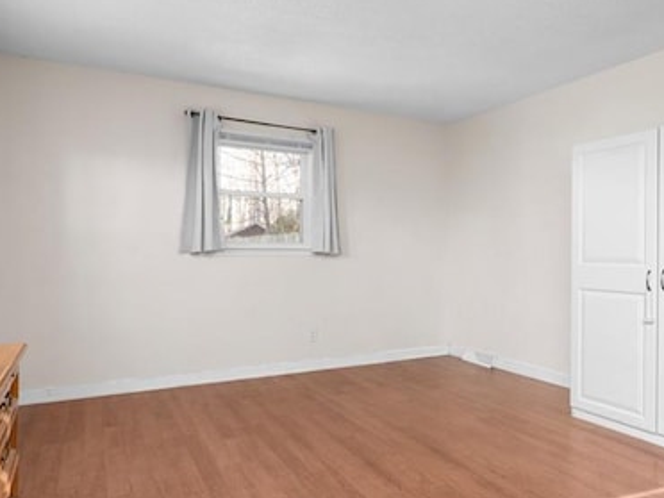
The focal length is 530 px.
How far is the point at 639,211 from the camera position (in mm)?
2946

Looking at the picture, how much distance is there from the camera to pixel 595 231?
10.6 ft

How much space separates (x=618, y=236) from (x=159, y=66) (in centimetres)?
350

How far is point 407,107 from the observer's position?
16.7ft

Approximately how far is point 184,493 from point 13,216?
8.65ft

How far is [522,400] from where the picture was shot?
378 centimetres

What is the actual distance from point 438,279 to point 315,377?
1.81 metres

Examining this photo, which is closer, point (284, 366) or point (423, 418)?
point (423, 418)

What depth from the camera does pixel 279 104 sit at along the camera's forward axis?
492 centimetres

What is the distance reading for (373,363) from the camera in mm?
5244

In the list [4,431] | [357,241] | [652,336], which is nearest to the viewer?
[4,431]

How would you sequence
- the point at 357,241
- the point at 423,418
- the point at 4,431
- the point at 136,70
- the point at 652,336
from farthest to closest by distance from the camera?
1. the point at 357,241
2. the point at 136,70
3. the point at 423,418
4. the point at 652,336
5. the point at 4,431

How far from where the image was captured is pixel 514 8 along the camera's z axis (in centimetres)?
289

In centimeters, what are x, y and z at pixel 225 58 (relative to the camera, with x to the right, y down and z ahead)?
(-73, -137, 393)

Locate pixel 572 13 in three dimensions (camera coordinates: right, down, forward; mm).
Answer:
(1397, -1366, 2909)

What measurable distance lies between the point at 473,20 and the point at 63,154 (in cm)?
314

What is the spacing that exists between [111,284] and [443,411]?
273cm

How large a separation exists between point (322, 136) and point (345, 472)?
3.20 meters

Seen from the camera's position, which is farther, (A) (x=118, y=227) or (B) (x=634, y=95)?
(A) (x=118, y=227)

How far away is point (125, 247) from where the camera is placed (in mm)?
4419

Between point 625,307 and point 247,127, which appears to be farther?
point 247,127

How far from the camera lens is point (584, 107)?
3.98 meters

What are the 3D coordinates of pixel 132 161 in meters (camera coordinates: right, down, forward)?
(-1.55, -0.69, 4.45)
